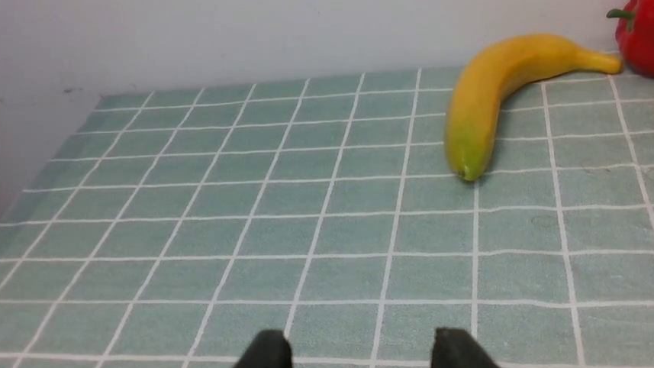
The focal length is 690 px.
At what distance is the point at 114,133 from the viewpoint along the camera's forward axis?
22.19 inches

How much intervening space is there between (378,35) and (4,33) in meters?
0.326

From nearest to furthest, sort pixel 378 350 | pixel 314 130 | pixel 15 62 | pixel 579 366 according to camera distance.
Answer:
pixel 579 366
pixel 378 350
pixel 314 130
pixel 15 62

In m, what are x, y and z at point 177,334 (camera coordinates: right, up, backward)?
(-0.077, -0.078, -0.356)

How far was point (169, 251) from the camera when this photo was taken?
0.417 metres

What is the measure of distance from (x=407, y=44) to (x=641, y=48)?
0.177 meters

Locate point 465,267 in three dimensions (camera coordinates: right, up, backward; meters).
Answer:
(0.073, -0.044, -0.360)

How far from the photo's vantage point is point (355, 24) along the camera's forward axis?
22.11 inches

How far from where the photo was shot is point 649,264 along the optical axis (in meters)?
0.339

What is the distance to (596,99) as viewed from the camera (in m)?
0.477

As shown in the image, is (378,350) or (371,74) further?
(371,74)

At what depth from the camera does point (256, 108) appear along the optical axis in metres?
0.559

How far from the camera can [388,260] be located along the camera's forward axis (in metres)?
0.375

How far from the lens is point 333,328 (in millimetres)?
340

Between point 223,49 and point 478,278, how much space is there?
33.5cm

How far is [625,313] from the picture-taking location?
316 millimetres

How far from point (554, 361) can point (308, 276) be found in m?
0.137

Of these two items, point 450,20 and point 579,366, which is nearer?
point 579,366

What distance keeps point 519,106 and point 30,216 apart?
0.349 metres

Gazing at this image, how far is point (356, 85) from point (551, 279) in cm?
26.9

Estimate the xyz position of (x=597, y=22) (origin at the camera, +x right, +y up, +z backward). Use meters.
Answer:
(0.208, 0.124, -0.532)

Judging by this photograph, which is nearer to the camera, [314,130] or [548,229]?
[548,229]

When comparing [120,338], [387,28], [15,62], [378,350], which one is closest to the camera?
[378,350]
